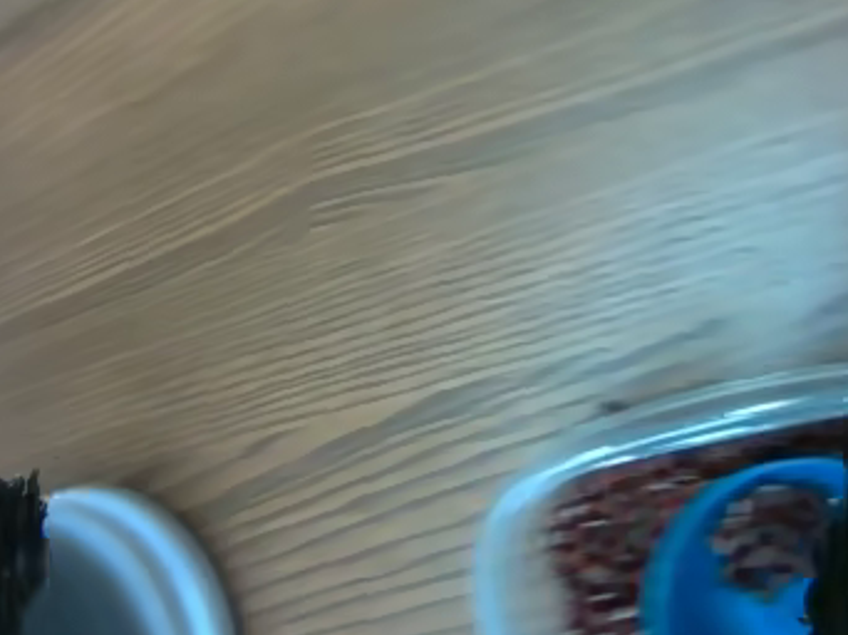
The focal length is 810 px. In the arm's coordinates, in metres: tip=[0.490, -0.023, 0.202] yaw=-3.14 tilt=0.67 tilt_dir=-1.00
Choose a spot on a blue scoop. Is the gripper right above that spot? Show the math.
Blue scoop: at (725, 631)
Going straight down, the gripper lands at: (637, 412)
Offset right in the picture ≈ 0.019 m
Offset up in the picture ≈ -0.060 m
Picture right, in the arm's axes = (cos(yaw), sin(yaw)) = (cos(-3.14), sin(-3.14)) = (-1.000, -0.002)
Picture up, in the arm's axes = (-sin(yaw), cos(yaw)) = (0.002, -1.000)
Move = offset right * picture right + offset up * picture up = 0.019 * (-1.000, -0.002) + (-0.060) * (0.002, -1.000) = (-0.019, 0.060) m
New position = tip + move = (0.490, -0.023) + (-0.019, 0.060) = (0.471, 0.037) m
Distance to move = sqrt((-0.019)^2 + 0.060^2) = 0.063 m
Lined up (within 0.02 m)? 0.063 >= 0.02, so no
